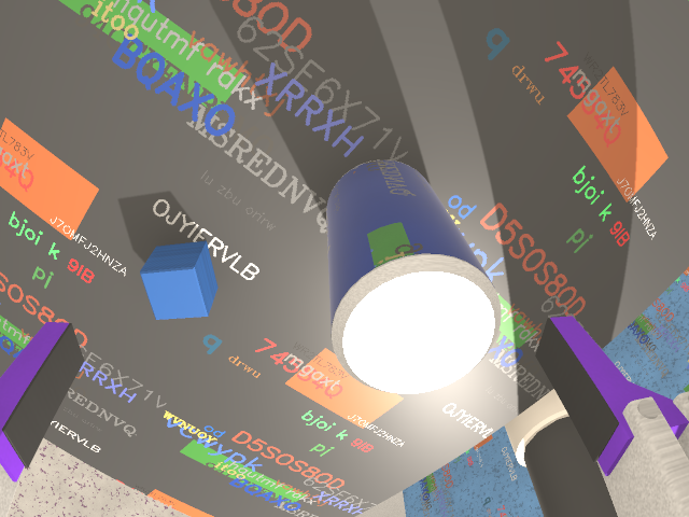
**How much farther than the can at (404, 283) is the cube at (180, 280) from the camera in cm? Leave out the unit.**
9.5

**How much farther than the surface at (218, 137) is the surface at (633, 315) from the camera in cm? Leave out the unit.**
8.2

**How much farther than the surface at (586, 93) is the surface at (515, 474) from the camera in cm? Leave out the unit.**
37.7

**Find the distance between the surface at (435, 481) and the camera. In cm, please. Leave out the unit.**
73.0

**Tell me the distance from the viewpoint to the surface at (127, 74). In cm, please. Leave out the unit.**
22.3

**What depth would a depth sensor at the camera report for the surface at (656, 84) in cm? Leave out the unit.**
23.8

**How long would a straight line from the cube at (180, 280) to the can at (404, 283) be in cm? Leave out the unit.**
14.9

